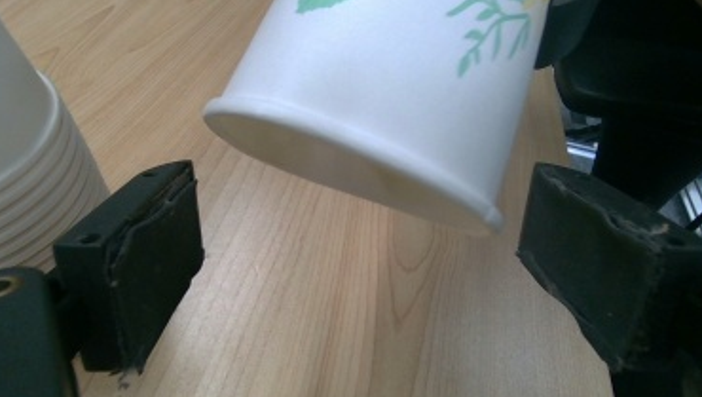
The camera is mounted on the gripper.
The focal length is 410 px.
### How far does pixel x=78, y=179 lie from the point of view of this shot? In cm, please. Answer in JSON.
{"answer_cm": 13}

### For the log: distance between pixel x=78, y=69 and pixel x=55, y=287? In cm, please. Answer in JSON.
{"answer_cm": 29}

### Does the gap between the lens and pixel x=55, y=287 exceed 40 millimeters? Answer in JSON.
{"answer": true}

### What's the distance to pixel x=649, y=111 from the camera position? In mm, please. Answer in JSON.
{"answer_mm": 311}

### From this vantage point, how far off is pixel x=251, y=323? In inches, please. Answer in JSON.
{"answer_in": 7}

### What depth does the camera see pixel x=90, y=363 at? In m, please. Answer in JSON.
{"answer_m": 0.07}

